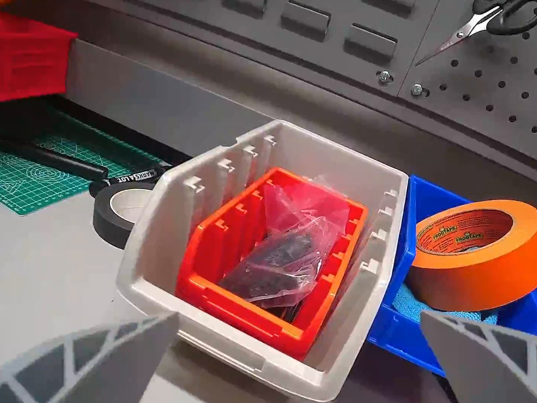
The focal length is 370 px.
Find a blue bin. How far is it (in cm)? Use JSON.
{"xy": [530, 314], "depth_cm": 22.5}
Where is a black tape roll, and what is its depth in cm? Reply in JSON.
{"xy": [116, 213], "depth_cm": 38.1}
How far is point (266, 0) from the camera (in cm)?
37.7
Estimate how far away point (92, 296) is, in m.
0.304
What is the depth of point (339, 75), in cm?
38.9
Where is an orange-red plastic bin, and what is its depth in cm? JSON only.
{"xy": [234, 228], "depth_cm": 28.5}
